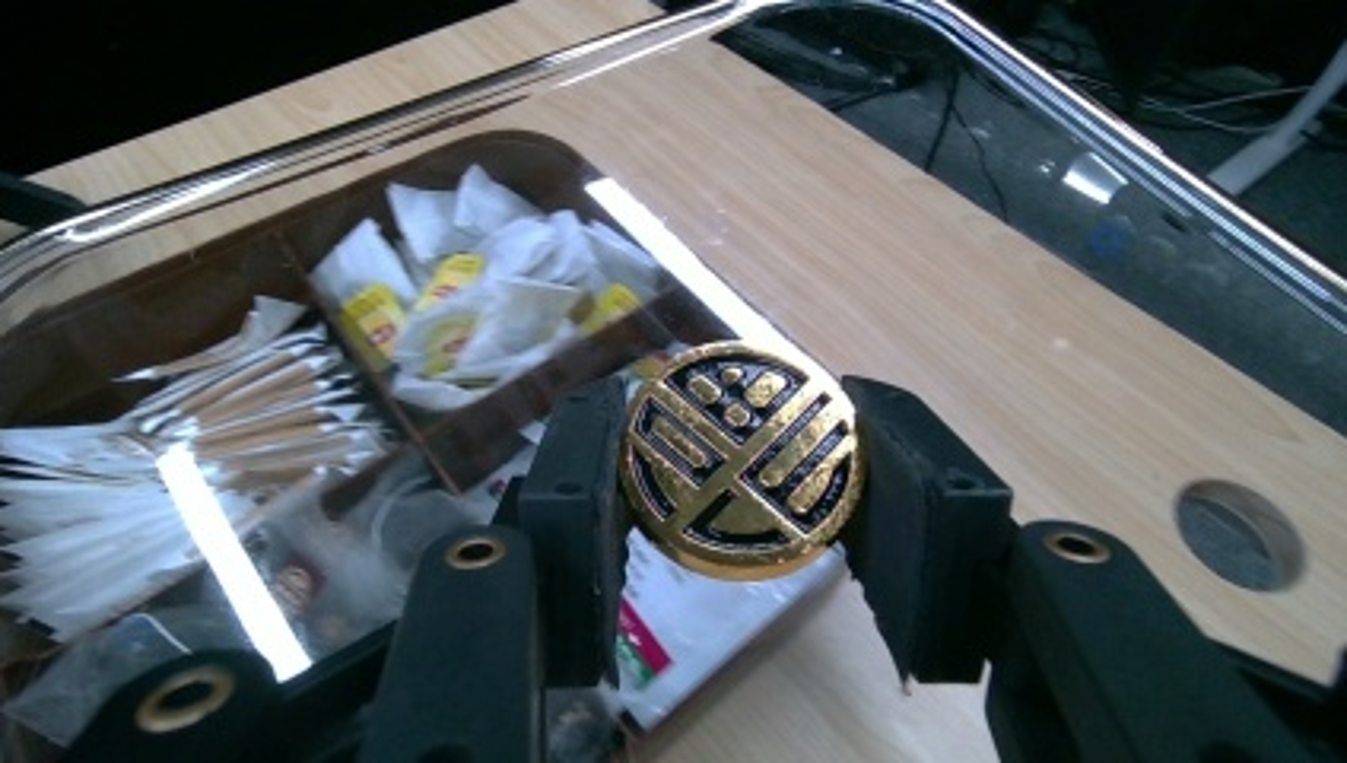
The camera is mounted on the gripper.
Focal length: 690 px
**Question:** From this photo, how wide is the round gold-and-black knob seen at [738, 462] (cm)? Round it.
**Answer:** About 3 centimeters, judging by the image.

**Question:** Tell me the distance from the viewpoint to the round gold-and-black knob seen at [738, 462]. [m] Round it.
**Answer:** The camera is 0.09 meters from the round gold-and-black knob seen at [738, 462].

